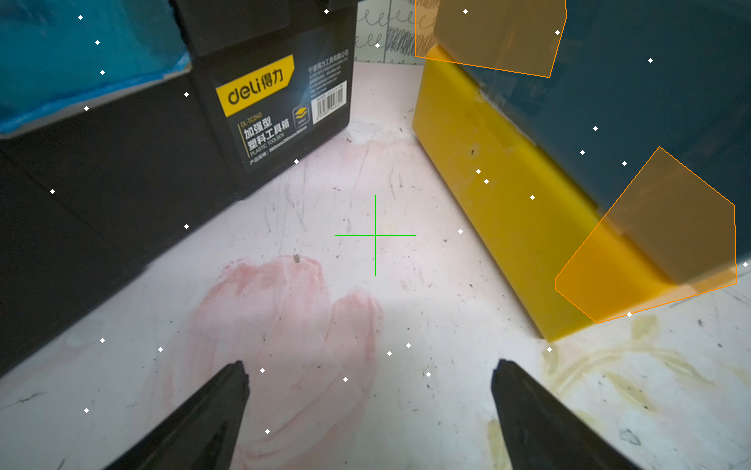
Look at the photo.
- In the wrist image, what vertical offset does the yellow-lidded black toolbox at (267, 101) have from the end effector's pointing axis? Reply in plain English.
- Aligning the fingers with the yellow-lidded black toolbox at (267, 101), as seen in the wrist camera, takes a vertical move of 80 millimeters up.
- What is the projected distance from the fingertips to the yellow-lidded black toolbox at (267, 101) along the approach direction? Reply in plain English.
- The gripper's remaining advance to be level with the yellow-lidded black toolbox at (267, 101) is 120 millimeters.
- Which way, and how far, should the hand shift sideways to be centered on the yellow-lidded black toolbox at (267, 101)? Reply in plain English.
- The sideways correction needed to align the end effector with the yellow-lidded black toolbox at (267, 101) is 65 millimeters to the left.
